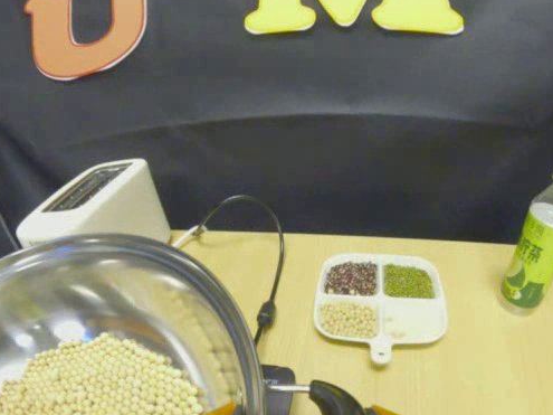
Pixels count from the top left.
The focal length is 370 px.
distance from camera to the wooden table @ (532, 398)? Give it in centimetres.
roughly 24.6 cm
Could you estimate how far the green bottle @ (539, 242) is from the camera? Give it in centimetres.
roughly 31.2 cm
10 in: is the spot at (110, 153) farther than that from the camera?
yes
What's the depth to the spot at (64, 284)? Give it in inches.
roughly 8.6 in
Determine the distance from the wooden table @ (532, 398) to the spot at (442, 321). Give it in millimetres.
roughly 147 mm
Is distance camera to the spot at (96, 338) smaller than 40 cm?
yes
